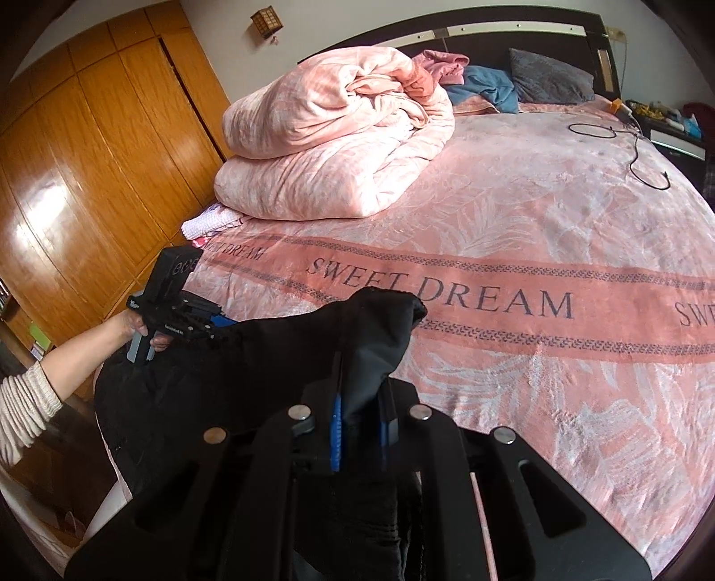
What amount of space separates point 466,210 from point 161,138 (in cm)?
216.5

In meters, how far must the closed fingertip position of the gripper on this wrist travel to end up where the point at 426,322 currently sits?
0.20

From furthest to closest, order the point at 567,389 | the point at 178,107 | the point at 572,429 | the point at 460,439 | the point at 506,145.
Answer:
the point at 178,107 > the point at 506,145 > the point at 567,389 > the point at 572,429 > the point at 460,439

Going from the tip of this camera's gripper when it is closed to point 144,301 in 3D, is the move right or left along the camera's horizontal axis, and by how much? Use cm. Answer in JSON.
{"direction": "left", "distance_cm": 28.6}

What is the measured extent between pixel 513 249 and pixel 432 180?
11.88 inches

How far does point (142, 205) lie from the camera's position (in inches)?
55.45

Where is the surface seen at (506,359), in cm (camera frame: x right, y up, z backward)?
(14.9, -6.7, -24.4)

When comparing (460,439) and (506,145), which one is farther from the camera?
(506,145)

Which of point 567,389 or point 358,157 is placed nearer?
point 567,389

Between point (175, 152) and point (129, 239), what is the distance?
0.74m

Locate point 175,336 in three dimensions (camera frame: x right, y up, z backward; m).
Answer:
(-0.220, -0.051, -0.273)

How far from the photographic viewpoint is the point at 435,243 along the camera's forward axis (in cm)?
41.4

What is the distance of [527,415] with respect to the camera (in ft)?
0.65

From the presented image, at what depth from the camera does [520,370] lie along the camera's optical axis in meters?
0.23

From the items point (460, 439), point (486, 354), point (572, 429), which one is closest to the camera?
point (460, 439)

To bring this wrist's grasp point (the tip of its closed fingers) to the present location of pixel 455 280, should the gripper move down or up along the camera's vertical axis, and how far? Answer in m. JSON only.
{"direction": "up", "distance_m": 0.054}

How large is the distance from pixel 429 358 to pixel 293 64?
212.6cm

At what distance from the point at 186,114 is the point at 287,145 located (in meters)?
1.91

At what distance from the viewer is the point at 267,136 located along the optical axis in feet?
1.74

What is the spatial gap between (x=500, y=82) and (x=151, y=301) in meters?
1.40

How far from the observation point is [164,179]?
1.52 metres

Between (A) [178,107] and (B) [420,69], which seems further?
(A) [178,107]

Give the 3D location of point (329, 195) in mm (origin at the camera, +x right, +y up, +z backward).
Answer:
(-61, 196, -524)

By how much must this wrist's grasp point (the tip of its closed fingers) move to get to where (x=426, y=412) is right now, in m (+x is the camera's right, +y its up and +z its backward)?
(0.019, 0.001, 0.054)

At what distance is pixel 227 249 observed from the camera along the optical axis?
27.65 inches

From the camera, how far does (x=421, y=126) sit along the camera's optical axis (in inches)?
25.18

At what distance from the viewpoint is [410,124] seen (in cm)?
62.6
